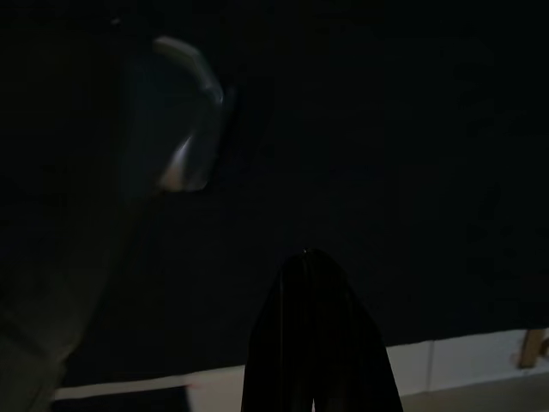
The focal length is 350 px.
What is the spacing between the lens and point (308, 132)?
1.765 feet

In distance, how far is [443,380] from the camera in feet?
2.570

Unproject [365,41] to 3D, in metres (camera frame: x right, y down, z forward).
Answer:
(0.134, -0.238, 0.514)

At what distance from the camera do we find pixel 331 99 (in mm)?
530

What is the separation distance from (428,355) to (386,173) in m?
0.446

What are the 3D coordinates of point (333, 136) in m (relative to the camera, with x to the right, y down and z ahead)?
(0.091, -0.103, 0.545)

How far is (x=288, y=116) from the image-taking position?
0.525m

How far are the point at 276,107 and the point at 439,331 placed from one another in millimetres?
525

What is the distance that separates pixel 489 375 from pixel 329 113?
0.732 m

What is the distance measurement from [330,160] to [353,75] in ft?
0.435

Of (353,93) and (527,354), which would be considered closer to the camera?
(353,93)

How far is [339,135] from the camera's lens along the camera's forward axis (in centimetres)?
54.6

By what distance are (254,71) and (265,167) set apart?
0.142 meters

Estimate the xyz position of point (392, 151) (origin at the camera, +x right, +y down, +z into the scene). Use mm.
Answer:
(190, -82, 563)

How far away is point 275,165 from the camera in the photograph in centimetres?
54.6

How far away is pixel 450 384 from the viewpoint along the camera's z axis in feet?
2.597

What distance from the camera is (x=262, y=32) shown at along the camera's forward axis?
19.11 inches

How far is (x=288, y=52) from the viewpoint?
498 millimetres

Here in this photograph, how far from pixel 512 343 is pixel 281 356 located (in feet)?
3.094
